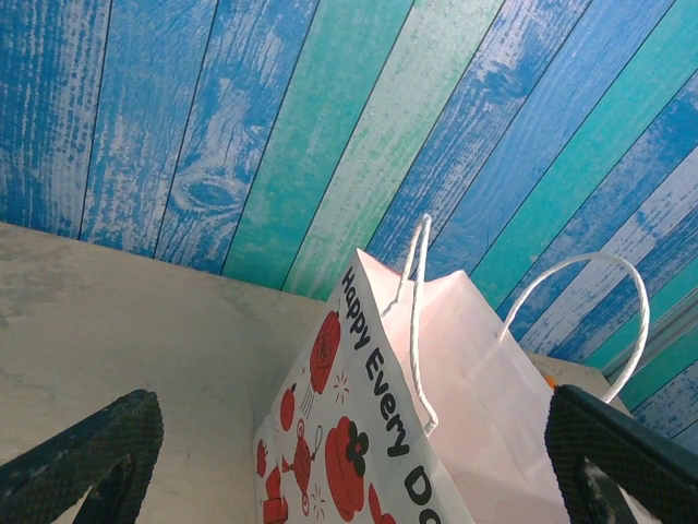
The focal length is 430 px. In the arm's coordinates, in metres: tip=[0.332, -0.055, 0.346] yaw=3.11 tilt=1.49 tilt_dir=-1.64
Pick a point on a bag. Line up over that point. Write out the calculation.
Bag: at (345, 453)
Spot straight below the gripper: below the image
Error right in the image ≈ 0.062 m
Error up in the image ≈ 0.096 m
Image right, in the arm's axes = (cos(yaw), sin(yaw)) = (cos(3.11), sin(3.11)) = (-1.000, 0.032)
Image up, in the arm's axes = (-sin(yaw), cos(yaw)) = (-0.032, -1.000)
Move = error right * image right + error up * image up = 0.062 * (-1.000, 0.032) + 0.096 * (-0.032, -1.000) = (-0.065, -0.094) m
Target = tip + move = (0.332, -0.055) + (-0.065, -0.094) = (0.267, -0.149) m
Length of the move = sqrt((-0.065)^2 + (-0.094)^2) = 0.114 m
Lined up already (within 0.02 m)? 0.114 >= 0.02, so no
